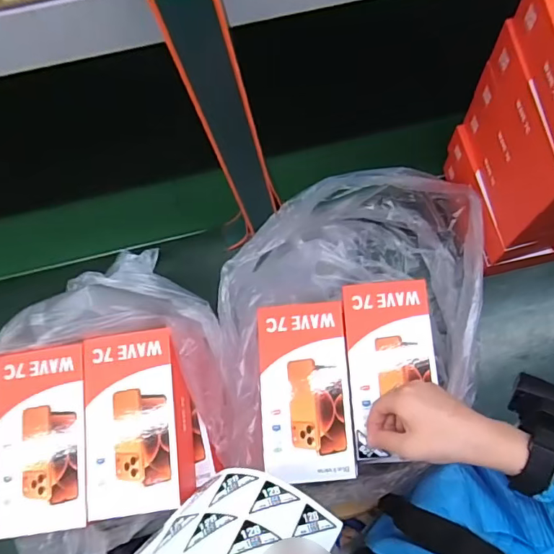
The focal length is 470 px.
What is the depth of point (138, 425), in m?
0.476
